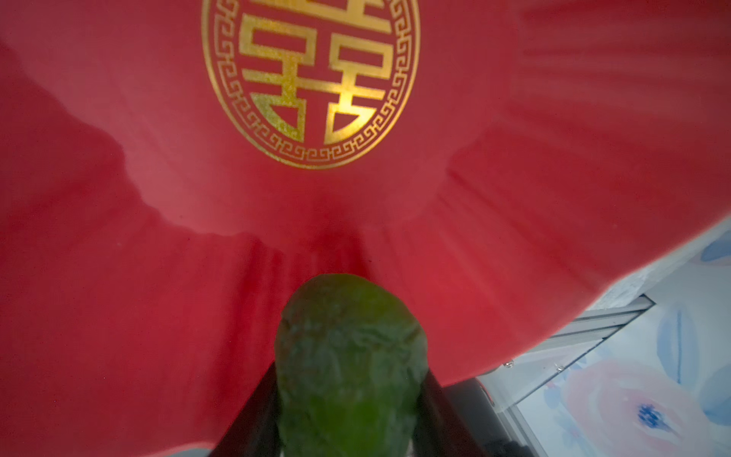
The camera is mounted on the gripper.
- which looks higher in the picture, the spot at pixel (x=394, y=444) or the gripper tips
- The gripper tips.
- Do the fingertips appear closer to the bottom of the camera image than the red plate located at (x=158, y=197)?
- Yes.
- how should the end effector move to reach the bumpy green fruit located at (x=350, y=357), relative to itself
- Left: 0.0 in, up: 1.1 in, back: 0.6 in.
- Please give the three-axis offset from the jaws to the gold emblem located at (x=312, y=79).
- Left: 0.5 in, up: 3.6 in, forward: 0.9 in.
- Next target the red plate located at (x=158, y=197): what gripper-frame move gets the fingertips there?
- Left: 2.5 in, up: 2.3 in, forward: 0.7 in.
